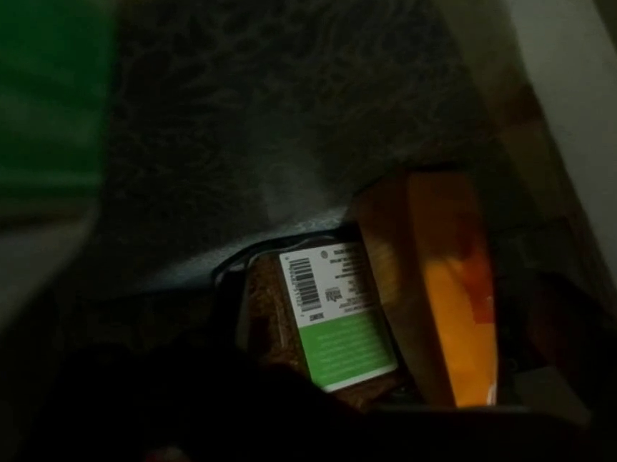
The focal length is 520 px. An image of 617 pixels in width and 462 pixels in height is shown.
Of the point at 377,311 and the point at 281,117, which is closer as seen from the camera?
the point at 281,117

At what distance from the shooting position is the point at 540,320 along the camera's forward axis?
156 mm

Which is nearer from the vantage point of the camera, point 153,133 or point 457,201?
point 153,133

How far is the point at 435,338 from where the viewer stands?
18.9 centimetres

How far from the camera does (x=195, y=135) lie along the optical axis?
12.3cm

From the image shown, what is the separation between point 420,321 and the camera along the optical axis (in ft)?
0.65

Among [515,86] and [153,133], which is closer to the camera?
[153,133]

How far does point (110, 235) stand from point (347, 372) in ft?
0.43

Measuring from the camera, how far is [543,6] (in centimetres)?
15.2

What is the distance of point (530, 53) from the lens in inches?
6.04

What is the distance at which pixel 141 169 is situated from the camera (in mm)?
132

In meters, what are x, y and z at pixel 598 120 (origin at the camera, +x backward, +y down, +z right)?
(-0.144, -0.030, 0.077)

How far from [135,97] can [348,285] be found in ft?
0.60

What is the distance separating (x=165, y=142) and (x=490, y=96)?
9.5 cm

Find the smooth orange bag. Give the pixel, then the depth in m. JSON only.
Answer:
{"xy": [445, 290], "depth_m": 0.194}

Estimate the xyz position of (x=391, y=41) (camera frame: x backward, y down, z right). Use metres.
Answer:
(-0.108, -0.039, 0.017)

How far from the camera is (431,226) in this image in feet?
0.65
